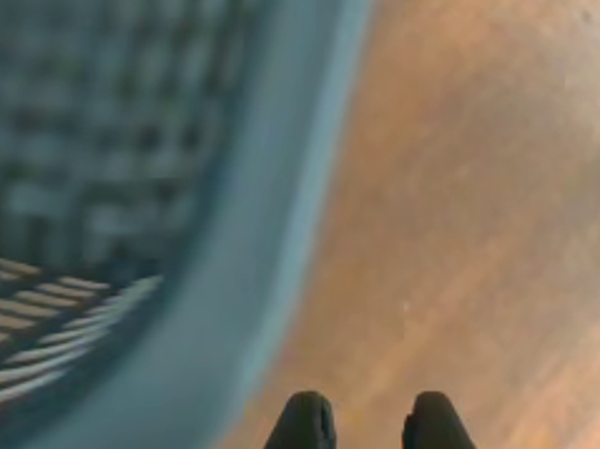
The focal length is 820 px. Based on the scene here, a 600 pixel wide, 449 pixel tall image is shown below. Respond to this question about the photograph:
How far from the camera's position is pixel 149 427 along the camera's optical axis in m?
0.122

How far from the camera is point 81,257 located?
1.228ft

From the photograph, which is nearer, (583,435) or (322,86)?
(322,86)

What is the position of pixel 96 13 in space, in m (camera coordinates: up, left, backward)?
(0.098, 0.092, -0.384)

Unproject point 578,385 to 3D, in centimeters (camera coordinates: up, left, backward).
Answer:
(-7.9, -13.7, -39.4)

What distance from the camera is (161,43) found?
15.05 inches

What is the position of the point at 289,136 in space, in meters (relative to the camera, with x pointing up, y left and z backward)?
(0.014, 0.001, -0.128)

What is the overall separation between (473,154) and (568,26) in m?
0.086

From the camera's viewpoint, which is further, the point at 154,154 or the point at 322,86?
the point at 154,154

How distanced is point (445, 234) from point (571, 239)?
0.064 m

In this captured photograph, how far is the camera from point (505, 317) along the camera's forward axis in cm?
39.7

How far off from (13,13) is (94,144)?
72 millimetres

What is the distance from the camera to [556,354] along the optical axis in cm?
39.5

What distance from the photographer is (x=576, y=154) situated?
15.80 inches

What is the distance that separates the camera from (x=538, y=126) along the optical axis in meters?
0.403

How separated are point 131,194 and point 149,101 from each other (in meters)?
0.043

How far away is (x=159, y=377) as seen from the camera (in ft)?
0.406

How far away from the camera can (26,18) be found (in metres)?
0.384

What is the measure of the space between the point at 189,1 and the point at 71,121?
0.077 meters

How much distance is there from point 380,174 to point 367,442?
128 mm
